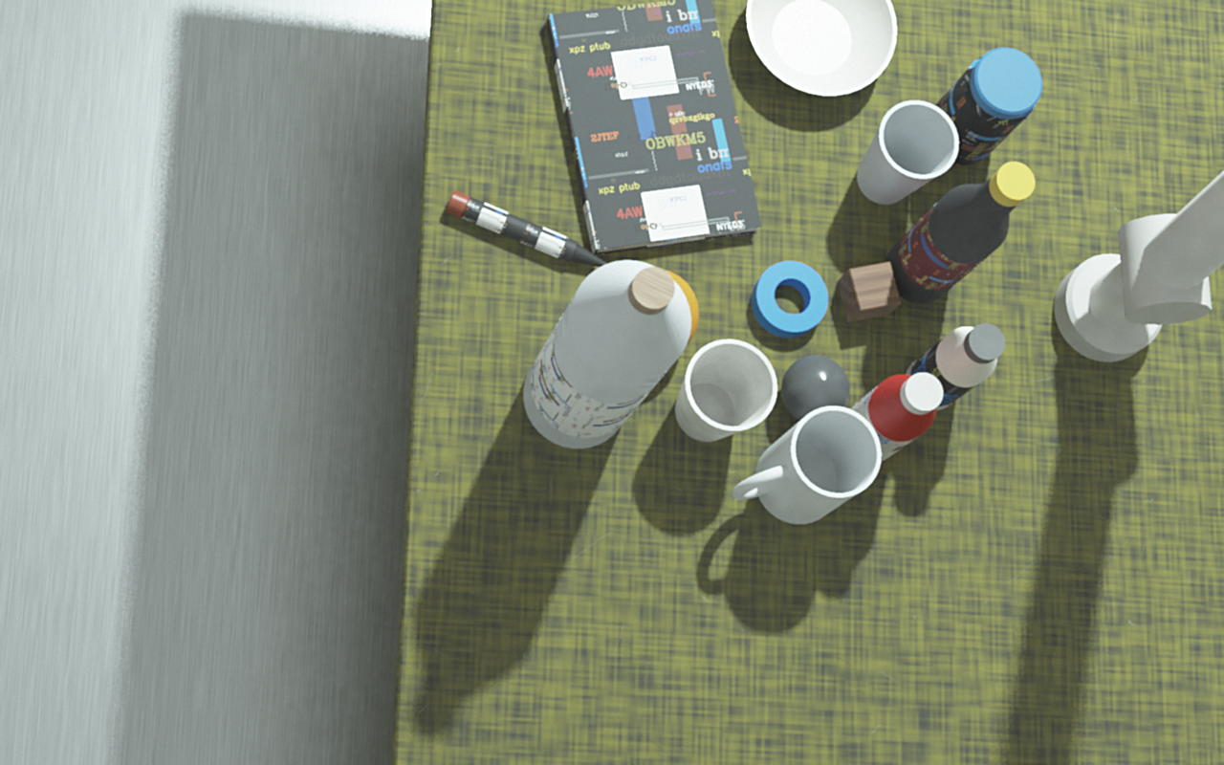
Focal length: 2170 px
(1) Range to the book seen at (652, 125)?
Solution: About 6.0 feet
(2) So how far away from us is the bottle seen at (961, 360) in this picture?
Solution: About 5.7 feet
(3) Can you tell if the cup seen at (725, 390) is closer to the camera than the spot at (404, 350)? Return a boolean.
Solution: True
